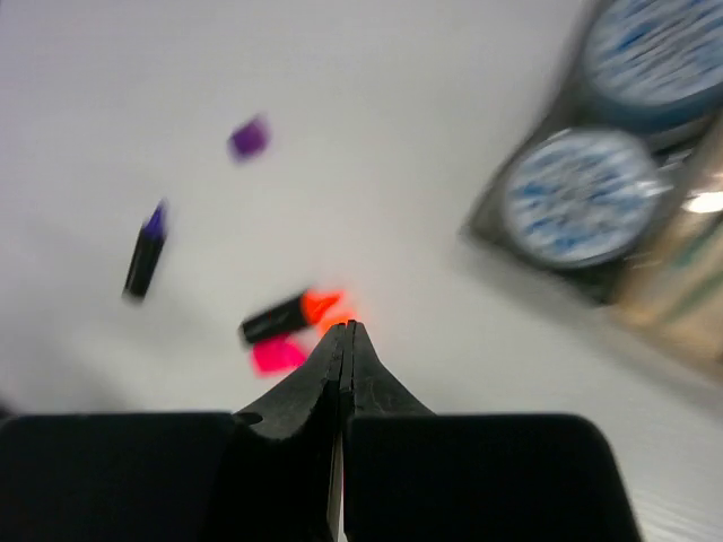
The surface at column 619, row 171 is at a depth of twenty centimetres.
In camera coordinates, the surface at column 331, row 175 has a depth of thirty-five centimetres.
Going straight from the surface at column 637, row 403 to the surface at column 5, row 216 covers sixty-nine centimetres.
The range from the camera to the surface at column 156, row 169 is forty-four centimetres.
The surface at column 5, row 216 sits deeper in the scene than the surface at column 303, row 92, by nineteen centimetres.
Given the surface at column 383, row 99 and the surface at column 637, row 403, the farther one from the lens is the surface at column 383, row 99.
